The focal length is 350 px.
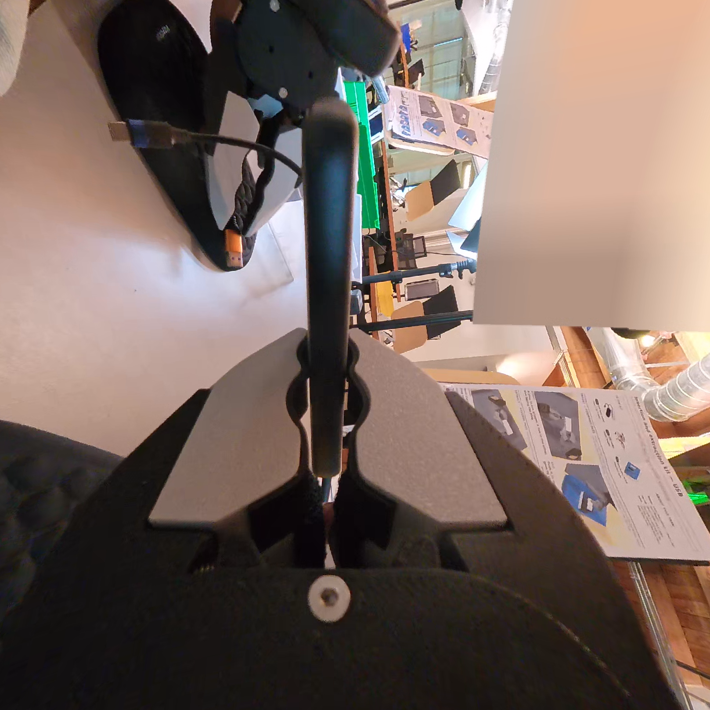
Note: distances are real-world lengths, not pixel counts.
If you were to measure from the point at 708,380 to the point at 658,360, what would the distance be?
4.840 feet

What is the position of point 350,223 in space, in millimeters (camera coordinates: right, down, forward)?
(-2, -30, 80)

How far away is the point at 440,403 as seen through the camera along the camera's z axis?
93 mm

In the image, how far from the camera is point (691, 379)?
2466mm

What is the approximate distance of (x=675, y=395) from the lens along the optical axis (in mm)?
2630

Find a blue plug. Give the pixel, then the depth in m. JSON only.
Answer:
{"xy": [144, 134], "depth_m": 0.157}

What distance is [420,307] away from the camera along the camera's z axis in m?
2.313

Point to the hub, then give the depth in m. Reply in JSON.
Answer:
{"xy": [329, 252], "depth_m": 0.083}

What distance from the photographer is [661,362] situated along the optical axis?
3314 mm

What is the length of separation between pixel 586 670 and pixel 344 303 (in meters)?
0.078

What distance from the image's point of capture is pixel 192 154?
24.3 centimetres

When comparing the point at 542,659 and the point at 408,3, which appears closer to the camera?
the point at 542,659

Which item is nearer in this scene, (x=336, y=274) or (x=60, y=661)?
(x=60, y=661)

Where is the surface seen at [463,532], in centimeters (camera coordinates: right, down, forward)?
(1.9, 3.1, 6.5)

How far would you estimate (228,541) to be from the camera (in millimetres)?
59

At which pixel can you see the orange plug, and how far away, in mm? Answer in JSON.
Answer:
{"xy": [233, 249], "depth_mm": 281}

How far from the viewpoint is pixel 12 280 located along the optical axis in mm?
135

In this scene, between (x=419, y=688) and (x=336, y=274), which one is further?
(x=336, y=274)

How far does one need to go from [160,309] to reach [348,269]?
7.38 inches

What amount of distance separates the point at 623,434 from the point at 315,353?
0.755 meters

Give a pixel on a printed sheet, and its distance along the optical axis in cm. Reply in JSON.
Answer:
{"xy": [582, 467], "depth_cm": 62.7}
